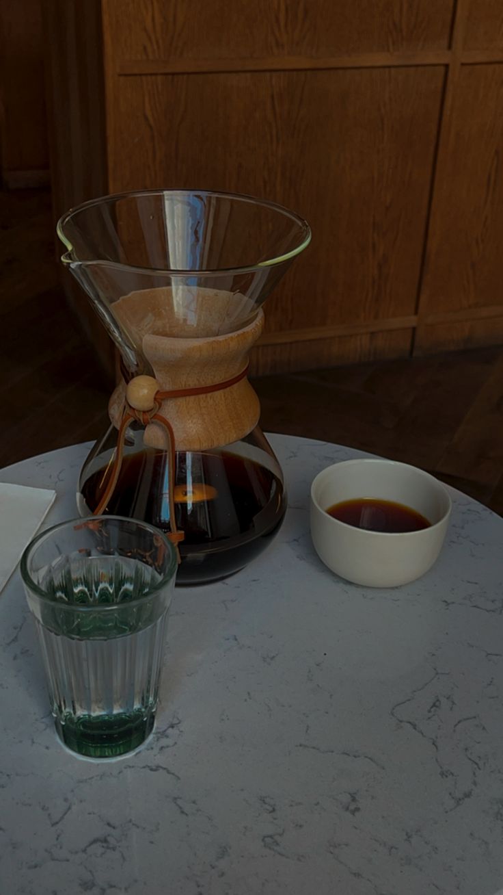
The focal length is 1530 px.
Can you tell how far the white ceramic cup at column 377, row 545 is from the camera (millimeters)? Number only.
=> 858
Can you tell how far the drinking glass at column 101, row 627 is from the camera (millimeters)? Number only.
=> 764
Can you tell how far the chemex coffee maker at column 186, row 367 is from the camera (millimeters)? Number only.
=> 830
